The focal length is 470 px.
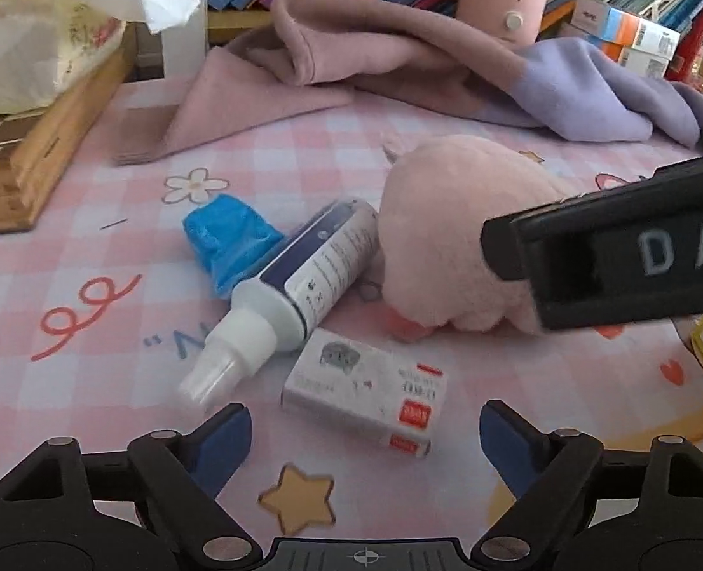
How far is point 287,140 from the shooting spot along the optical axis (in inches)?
12.09

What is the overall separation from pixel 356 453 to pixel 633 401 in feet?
0.43

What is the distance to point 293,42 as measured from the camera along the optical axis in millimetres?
284

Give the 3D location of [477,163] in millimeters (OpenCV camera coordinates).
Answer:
(47, -46, 171)

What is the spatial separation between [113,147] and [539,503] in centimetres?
31.8

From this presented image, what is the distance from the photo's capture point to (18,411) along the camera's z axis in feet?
0.49

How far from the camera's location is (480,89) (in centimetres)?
35.3

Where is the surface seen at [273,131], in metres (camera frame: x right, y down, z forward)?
(-0.055, -0.106, 0.313)

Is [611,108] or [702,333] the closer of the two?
[702,333]

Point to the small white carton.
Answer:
[364, 391]

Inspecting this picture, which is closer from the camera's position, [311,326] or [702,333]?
[311,326]

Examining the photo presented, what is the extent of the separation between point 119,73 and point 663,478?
439mm

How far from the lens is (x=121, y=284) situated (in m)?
0.20

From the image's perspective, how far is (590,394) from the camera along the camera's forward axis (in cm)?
18.7

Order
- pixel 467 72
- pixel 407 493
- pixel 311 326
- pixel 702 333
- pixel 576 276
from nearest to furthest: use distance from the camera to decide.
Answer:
pixel 576 276, pixel 407 493, pixel 311 326, pixel 702 333, pixel 467 72

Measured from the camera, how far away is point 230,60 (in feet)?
0.98

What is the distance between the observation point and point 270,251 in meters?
0.19

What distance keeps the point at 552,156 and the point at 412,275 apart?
23.3 cm
